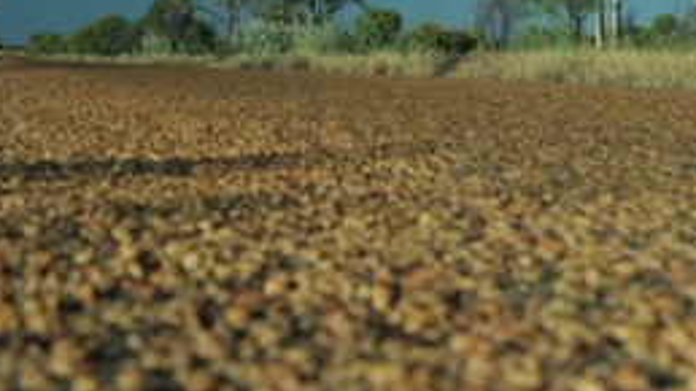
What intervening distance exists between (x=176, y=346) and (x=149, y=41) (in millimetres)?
42275

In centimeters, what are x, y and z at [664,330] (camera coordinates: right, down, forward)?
(43, 18, 108)

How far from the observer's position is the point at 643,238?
60.9 inches

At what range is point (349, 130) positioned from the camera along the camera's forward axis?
11.3 ft

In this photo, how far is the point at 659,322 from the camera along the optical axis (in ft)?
3.66

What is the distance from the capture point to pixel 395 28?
37494 millimetres

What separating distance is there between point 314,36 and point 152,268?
24.0 m

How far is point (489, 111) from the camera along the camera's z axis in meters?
4.69

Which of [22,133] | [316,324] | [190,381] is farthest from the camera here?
[22,133]

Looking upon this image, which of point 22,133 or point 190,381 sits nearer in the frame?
point 190,381

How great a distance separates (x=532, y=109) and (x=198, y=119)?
7.16ft

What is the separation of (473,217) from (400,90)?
222 inches

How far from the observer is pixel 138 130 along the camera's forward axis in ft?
10.9

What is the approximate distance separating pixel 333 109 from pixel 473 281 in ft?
11.3

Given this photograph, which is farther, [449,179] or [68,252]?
[449,179]

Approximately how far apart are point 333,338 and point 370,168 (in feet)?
4.50

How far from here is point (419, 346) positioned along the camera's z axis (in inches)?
41.1

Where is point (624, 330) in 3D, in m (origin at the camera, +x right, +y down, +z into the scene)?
(0.37, 0.18, 1.08)

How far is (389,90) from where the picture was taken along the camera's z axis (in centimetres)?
726

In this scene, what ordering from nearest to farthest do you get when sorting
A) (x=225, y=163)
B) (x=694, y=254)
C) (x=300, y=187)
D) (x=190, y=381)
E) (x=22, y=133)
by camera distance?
(x=190, y=381), (x=694, y=254), (x=300, y=187), (x=225, y=163), (x=22, y=133)

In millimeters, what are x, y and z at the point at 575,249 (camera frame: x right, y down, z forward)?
(424, 95, 1476)

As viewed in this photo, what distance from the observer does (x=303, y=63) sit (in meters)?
21.3

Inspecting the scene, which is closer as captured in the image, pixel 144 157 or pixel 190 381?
pixel 190 381
